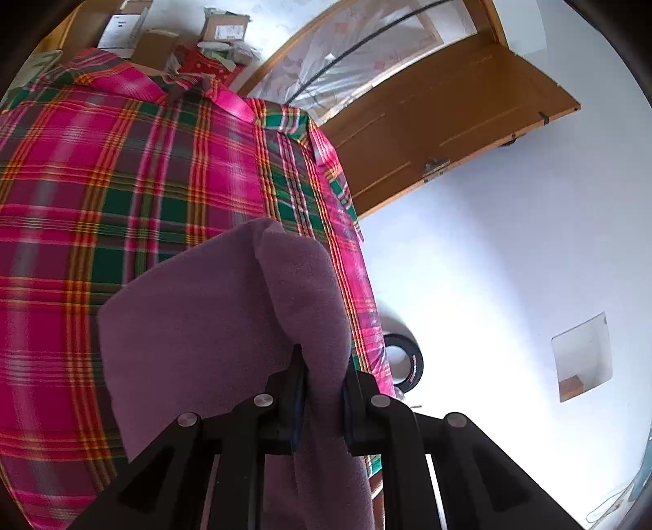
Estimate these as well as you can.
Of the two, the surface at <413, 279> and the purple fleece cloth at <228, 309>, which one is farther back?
I'd go with the surface at <413, 279>.
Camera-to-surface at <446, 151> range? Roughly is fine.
Around 1033 mm.
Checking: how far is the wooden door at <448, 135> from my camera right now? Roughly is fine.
Looks like 1029 mm.
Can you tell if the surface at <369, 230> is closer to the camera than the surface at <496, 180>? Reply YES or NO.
NO
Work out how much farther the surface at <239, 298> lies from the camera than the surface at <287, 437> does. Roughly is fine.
It's 82 mm farther away.
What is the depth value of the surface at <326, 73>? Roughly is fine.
Roughly 1300 mm.
